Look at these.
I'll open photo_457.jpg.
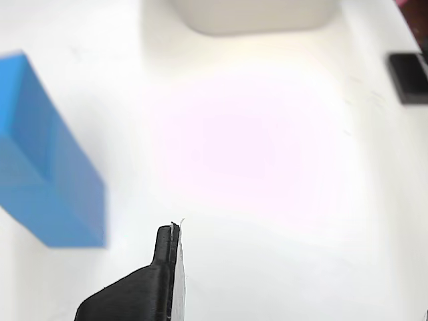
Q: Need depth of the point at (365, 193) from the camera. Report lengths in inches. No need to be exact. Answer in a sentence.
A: The range from the camera to the point at (365, 193) is 13 in.
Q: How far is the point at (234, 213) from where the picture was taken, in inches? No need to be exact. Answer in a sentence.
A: The point at (234, 213) is at a depth of 12 in.
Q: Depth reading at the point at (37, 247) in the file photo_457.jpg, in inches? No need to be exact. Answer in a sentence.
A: The point at (37, 247) in the file photo_457.jpg sits 12 in from the camera.
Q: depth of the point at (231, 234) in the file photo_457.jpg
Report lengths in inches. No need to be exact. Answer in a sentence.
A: The point at (231, 234) in the file photo_457.jpg lies at roughly 12 in from the camera.
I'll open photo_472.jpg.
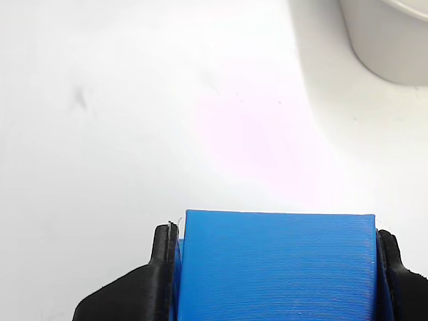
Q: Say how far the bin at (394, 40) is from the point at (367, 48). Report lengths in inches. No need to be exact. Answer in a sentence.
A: The distance of the bin at (394, 40) from the point at (367, 48) is about 1 in.
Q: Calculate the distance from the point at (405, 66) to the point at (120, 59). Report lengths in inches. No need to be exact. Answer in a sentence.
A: The direct distance between the point at (405, 66) and the point at (120, 59) works out to 8 in.
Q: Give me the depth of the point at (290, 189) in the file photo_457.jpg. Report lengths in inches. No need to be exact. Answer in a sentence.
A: From where the picture was taken, the point at (290, 189) in the file photo_457.jpg is about 13 in away.
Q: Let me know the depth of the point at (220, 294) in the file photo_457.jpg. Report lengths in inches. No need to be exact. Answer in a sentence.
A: In camera coordinates, the point at (220, 294) in the file photo_457.jpg has a depth of 11 in.
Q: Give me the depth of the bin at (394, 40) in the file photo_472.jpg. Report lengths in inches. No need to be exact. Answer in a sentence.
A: The camera sees the bin at (394, 40) in the file photo_472.jpg at a depth of 11 in.
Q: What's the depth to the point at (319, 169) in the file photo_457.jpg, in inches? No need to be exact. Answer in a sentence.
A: The range from the camera to the point at (319, 169) in the file photo_457.jpg is 13 in.
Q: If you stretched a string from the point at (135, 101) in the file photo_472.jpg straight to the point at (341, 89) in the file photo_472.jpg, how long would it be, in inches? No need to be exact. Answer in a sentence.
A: In the real scene, the point at (135, 101) in the file photo_472.jpg and the point at (341, 89) in the file photo_472.jpg are separated by 5 in, point to point.
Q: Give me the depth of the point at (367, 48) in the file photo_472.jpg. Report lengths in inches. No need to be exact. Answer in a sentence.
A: The depth of the point at (367, 48) in the file photo_472.jpg is 12 in.
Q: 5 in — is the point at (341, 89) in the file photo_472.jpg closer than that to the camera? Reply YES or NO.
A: NO
